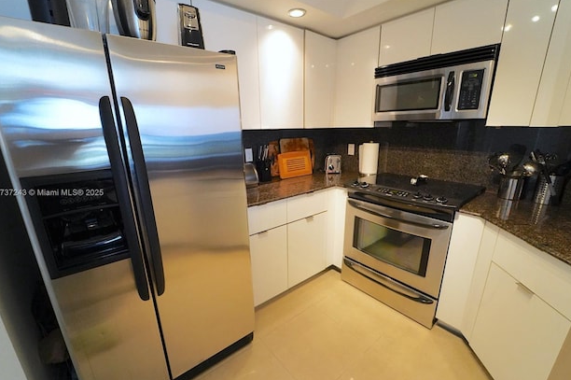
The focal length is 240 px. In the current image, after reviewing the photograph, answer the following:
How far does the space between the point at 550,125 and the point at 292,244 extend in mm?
1678

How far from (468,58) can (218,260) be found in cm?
193

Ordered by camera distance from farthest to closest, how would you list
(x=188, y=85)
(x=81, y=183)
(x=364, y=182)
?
(x=364, y=182)
(x=188, y=85)
(x=81, y=183)

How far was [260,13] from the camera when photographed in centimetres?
172

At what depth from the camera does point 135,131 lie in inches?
37.0

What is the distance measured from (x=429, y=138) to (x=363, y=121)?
572 mm

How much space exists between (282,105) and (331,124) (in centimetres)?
63

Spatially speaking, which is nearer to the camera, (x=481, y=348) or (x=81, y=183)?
(x=81, y=183)

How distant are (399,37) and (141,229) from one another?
2.10 meters

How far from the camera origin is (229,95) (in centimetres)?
119

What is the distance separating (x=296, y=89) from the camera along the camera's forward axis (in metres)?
2.02

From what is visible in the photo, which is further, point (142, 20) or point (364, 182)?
point (364, 182)

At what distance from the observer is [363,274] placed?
2064 millimetres

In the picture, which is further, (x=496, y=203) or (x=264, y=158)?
(x=264, y=158)

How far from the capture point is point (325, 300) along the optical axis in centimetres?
203

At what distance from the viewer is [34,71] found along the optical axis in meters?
0.77

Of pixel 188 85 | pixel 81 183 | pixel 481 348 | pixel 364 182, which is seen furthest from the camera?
pixel 364 182

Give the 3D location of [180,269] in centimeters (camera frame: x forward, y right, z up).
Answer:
(119, -53, -40)

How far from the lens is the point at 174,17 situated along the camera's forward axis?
4.48 ft

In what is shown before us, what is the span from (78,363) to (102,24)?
1438 millimetres

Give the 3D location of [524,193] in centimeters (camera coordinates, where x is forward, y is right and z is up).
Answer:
(165, 161, -3)

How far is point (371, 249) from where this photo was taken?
1986 mm

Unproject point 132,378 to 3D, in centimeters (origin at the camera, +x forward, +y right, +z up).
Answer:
(116, -75, -93)
